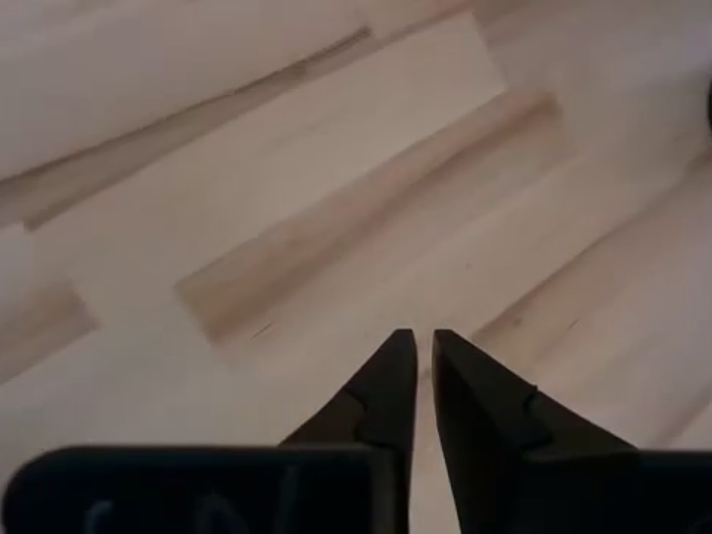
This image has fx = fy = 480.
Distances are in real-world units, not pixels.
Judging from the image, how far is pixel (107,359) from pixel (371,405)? About 6.3 inches.
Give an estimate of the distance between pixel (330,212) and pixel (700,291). About 9.6 inches.
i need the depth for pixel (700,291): About 11.4 inches.
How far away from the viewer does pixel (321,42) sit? About 7.9 inches.
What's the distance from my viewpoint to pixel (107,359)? About 7.5 inches.
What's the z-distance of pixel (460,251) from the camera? About 9.2 inches.
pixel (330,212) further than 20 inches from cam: No.
